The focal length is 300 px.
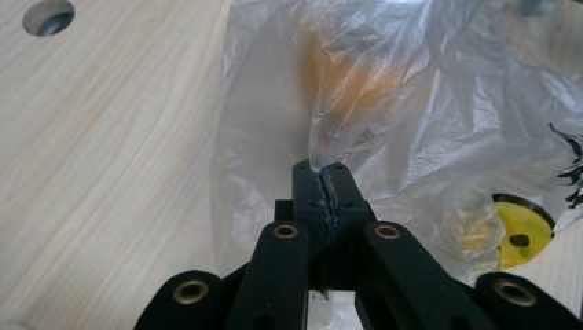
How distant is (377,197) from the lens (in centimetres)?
19.5

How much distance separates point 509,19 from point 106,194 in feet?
1.287

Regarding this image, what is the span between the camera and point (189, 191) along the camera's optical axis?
0.234 metres

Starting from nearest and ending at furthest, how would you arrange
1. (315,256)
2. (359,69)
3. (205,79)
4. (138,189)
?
(315,256)
(359,69)
(138,189)
(205,79)

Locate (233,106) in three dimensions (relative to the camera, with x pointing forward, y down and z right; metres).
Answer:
(0.246, -0.048, -0.048)

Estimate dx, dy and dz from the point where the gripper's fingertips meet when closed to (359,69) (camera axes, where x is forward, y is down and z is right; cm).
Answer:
(6.2, -6.4, 3.1)

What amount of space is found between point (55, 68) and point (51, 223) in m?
0.146

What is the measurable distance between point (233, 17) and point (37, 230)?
241 millimetres

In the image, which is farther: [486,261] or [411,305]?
[486,261]

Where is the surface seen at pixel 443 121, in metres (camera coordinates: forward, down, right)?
(0.208, -0.030, 0.106)

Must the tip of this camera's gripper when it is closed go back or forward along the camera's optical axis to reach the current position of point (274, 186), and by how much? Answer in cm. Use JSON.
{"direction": "forward", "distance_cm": 11.0}

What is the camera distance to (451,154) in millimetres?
200

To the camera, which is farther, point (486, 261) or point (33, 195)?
point (33, 195)

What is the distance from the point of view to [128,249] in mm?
219

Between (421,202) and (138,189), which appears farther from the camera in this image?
(138,189)

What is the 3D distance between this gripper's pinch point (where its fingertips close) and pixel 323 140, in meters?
0.038

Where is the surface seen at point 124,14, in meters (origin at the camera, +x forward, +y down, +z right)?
(0.294, -0.150, -0.166)

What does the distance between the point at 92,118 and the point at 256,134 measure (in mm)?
147

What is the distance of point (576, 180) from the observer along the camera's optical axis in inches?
7.67

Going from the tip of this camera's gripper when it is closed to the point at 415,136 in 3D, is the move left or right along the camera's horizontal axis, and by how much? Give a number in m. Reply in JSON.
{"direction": "right", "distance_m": 0.074}

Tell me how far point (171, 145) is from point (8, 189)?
12.9cm

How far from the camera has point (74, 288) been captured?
21.0cm

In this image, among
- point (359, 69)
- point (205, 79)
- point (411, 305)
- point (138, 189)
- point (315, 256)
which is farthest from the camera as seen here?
point (205, 79)

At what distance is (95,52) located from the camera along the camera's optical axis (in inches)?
10.96

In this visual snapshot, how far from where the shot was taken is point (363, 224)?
3.27 inches

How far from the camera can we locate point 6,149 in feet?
0.806

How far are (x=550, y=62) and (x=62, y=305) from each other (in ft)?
1.479
